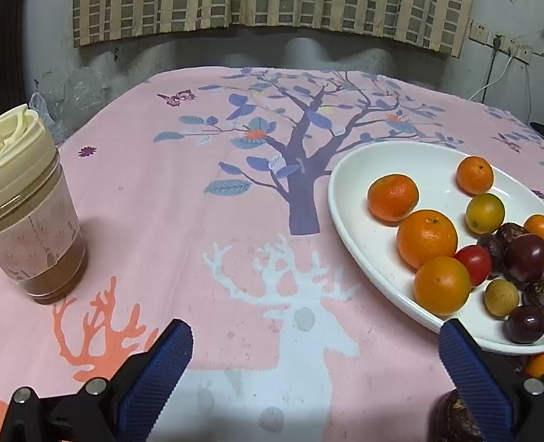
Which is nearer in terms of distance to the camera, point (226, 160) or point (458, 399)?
point (458, 399)

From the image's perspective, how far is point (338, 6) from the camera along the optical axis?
774 mm

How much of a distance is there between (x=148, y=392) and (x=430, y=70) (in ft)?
4.080

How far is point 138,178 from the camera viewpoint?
28.6 cm

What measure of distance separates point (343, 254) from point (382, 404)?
0.372 ft

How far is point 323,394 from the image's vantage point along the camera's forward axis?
0.140m

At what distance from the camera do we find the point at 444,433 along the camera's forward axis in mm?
105

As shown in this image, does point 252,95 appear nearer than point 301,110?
No

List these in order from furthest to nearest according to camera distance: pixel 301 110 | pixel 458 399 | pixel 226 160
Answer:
pixel 301 110, pixel 226 160, pixel 458 399

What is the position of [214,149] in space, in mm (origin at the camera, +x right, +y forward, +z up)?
(-66, 333, 80)

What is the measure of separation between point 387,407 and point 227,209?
0.192 metres

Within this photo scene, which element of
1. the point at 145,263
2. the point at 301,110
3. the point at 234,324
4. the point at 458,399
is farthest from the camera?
the point at 301,110

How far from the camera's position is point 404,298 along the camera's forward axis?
14.6 centimetres

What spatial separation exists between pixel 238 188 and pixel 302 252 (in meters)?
0.094

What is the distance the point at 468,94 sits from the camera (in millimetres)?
970

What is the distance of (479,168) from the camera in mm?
262

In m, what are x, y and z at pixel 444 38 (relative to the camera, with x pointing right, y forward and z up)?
(0.547, 0.766, 0.631)

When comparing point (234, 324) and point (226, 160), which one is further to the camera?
point (226, 160)

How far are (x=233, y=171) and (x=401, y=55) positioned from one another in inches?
38.57

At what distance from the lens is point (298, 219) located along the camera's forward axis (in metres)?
0.248

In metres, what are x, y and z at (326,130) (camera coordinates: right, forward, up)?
(0.068, 0.383, 0.119)

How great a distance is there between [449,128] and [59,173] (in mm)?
543

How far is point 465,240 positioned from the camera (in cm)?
22.6
